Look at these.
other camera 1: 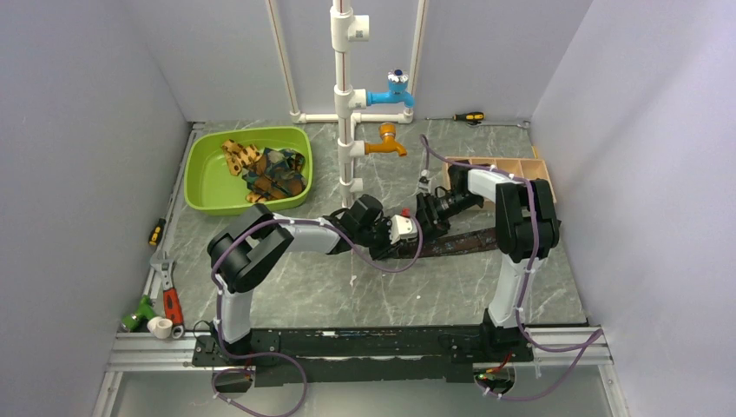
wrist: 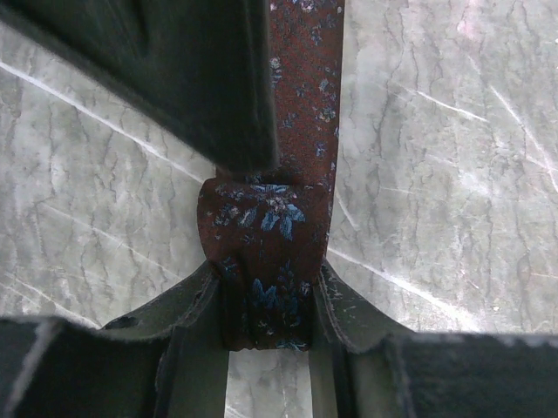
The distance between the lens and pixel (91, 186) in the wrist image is 15.9 centimeters.
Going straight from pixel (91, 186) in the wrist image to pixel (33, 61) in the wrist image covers 6.0 centimeters.
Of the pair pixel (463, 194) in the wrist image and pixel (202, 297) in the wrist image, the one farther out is pixel (463, 194) in the wrist image.
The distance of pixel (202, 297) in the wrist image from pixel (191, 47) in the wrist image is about 5.7 centimeters.
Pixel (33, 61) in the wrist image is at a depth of 16.3 centimeters.
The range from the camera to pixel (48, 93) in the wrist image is 16.2 centimeters.
